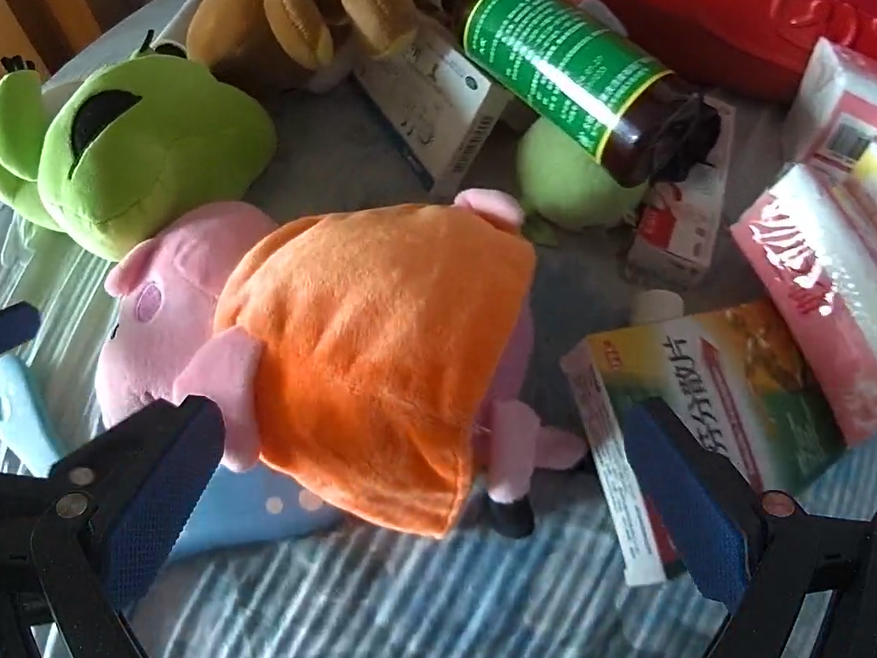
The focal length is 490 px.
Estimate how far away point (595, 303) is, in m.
0.213
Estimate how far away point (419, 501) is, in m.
0.128
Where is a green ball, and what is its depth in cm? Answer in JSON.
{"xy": [563, 184], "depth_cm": 20.8}
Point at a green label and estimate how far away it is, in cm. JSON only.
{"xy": [563, 62], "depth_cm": 16.7}
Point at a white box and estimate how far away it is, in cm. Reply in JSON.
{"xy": [436, 102], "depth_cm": 23.5}
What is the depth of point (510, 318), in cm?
13.5
